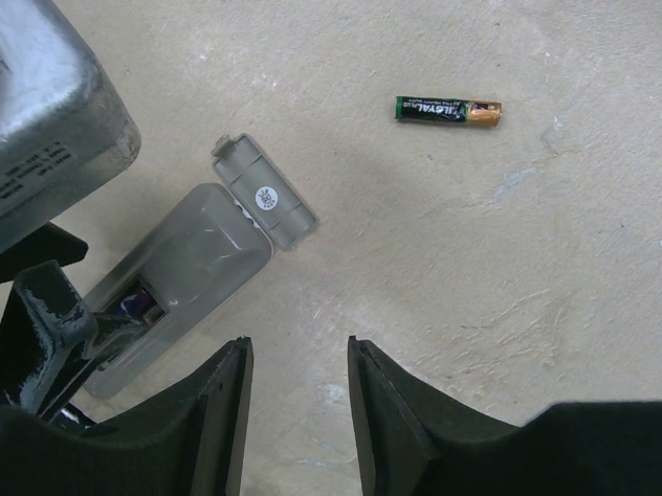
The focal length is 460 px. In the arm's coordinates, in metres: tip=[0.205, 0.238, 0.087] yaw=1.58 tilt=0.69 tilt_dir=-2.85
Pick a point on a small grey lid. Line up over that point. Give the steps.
Small grey lid: pixel (262, 190)
Where the gripper would land: (336, 287)
Gap right in the picture ≈ -0.036 m
Gap up in the picture ≈ 0.046 m
Picture right, in the arm's axes = (cos(yaw), sin(yaw)) = (cos(1.58), sin(1.58)) = (-0.009, 1.000)
Picture up, in the arm's axes = (-sin(yaw), cos(yaw)) = (-1.000, -0.009)
Move = gap right · picture right + gap up · picture up = -0.036 · (-0.009, 1.000) + 0.046 · (-1.000, -0.009) = (-0.046, -0.036) m
Goal = tip + move = (0.205, 0.238) + (-0.046, -0.036) = (0.159, 0.202) m
Length of the move = √((-0.046)² + (-0.036)²) = 0.058 m
Lined up already (within 0.02 m)? 0.058 ≥ 0.02, so no
